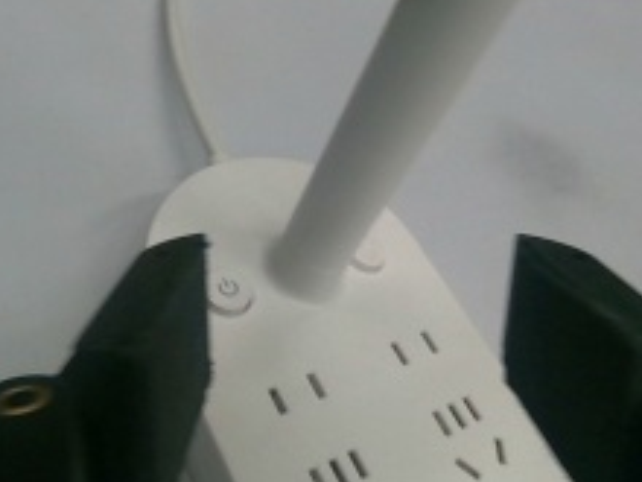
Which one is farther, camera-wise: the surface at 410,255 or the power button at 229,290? the surface at 410,255
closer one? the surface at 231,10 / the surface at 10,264 the surface at 10,264
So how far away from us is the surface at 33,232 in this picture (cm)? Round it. 21 cm
